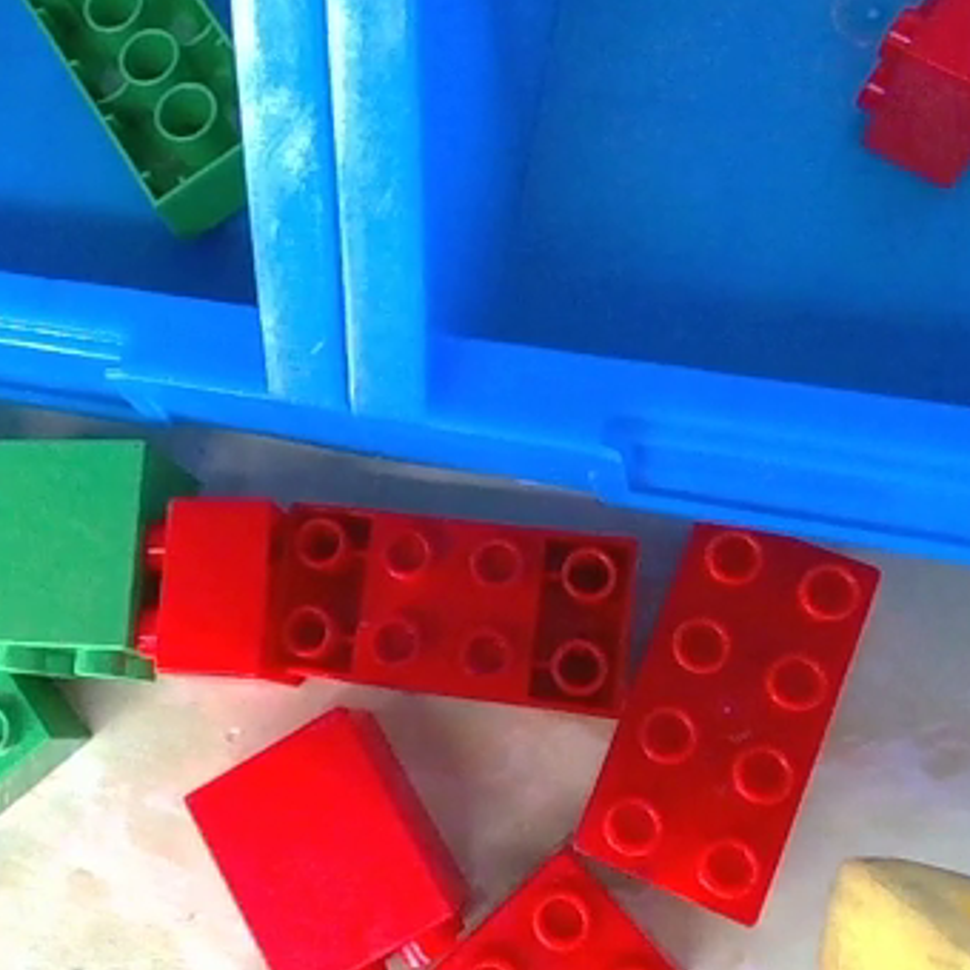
Quick check: width of the red plastic brick at 728,706, in inches? Just the number.

1.2

Please estimate the real-world length of the red plastic brick at 728,706, taking its longest visible dimension. Use inches. Just the number.

2.4

Depth reading at the red plastic brick at 728,706, in inches? Just the number.

7.3

